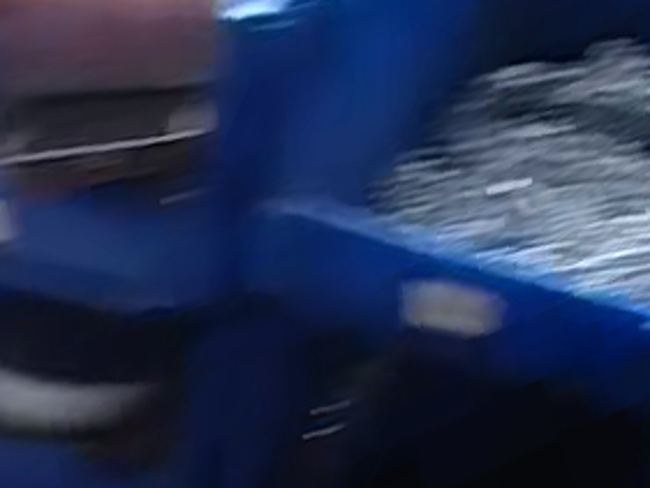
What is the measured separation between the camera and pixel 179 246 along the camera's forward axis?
0.55m

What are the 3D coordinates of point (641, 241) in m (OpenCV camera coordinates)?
(0.152, -0.001, 0.618)

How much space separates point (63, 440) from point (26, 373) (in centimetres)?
3.7

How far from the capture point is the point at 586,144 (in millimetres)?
700

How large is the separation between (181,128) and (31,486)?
0.20 meters

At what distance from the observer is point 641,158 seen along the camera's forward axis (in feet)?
2.28

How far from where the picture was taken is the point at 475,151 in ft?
2.27

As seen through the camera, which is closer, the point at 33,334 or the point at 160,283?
the point at 160,283

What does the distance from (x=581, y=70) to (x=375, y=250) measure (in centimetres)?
29.6

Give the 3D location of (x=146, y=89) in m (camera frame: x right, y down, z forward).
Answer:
(-0.080, -0.069, 0.596)

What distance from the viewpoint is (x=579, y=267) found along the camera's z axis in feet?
1.96

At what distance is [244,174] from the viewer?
1.759 ft

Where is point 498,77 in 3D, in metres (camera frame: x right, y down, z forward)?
(0.099, -0.095, 0.741)

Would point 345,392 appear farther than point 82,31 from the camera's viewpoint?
Yes

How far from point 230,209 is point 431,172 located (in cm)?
15.4

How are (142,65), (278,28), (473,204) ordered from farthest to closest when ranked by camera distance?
(473,204) > (142,65) > (278,28)

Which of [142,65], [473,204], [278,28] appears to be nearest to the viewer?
[278,28]

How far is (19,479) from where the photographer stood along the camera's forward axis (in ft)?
2.05

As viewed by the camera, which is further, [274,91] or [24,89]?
[24,89]

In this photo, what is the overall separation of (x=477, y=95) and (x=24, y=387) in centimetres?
29.6

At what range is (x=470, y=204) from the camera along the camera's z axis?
65.3 cm

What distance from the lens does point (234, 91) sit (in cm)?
53.1

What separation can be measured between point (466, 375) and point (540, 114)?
20.8 cm
